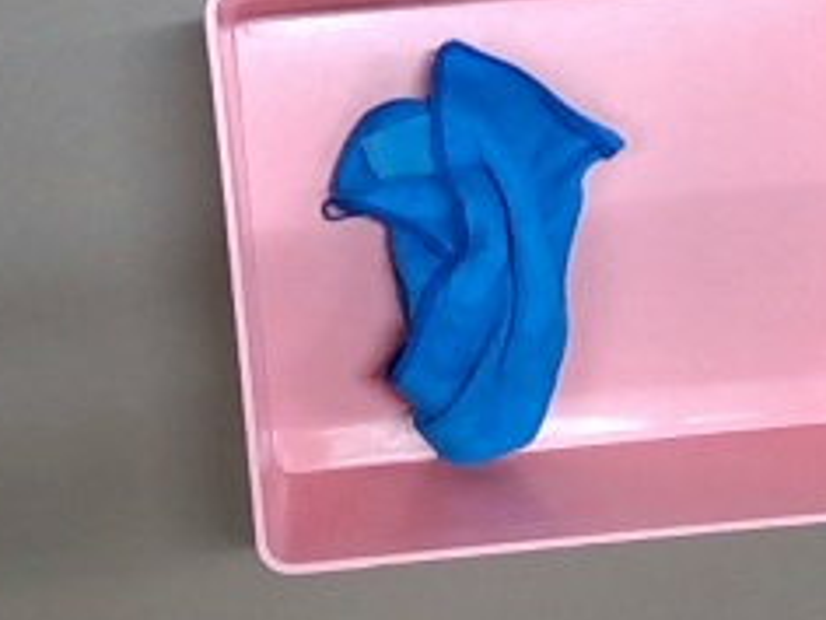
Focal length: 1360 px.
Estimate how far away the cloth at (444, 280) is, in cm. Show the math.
True size ≈ 16.2 cm
Endpoints: (409, 409), (503, 65)
Size in pixels = √((503 − 409)² + (409 − 65)²) = 357 px
Depth = focal length × true size ÷ size in pixels = 1360 × 16.2 ÷ 357 = 61.7 cm
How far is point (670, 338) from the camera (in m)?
0.64
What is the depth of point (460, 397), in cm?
61.5
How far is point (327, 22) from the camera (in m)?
0.61
